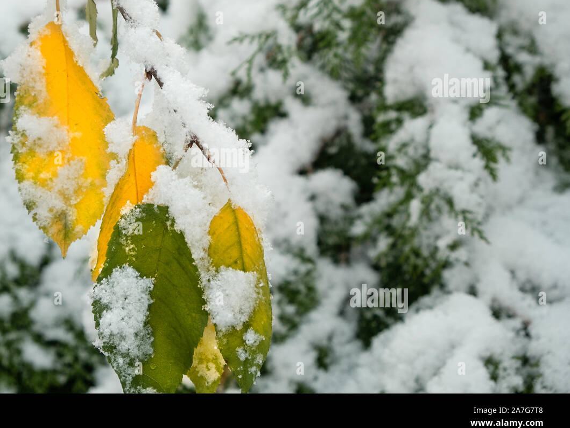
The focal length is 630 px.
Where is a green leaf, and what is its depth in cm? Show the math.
Pixel: (245, 259)
Edge pixels: (231, 201), (250, 387)
Size in pixels = √((250 − 231)² + (387 − 201)²) = 187 px
Actual size ≈ 5.9 cm
Depth = focal length × actual size ÷ size in pixels = 630 × 5.9 ÷ 187 = 19.9 cm
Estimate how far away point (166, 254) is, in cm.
19.5
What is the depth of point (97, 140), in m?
0.21
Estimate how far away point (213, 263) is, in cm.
19.9
